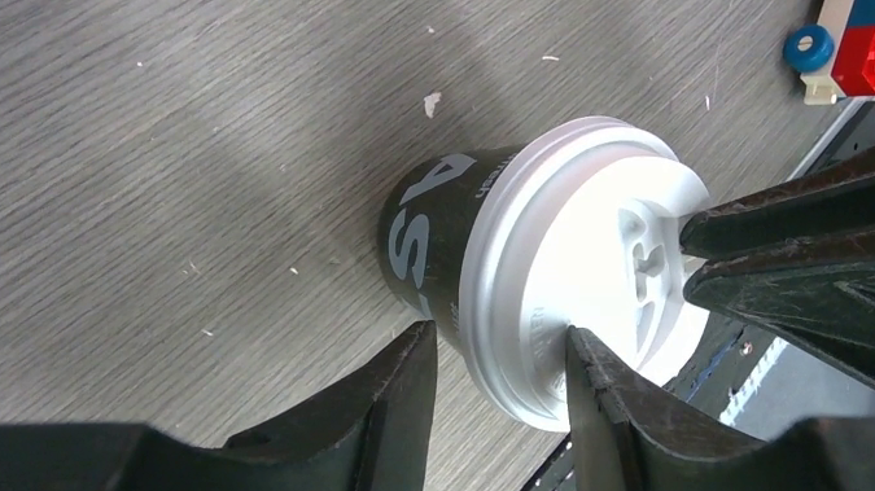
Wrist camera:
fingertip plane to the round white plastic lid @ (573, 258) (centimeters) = 1.1
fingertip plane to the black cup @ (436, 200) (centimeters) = 5.2
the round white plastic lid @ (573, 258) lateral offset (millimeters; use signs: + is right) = +19
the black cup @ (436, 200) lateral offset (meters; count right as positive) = -0.020
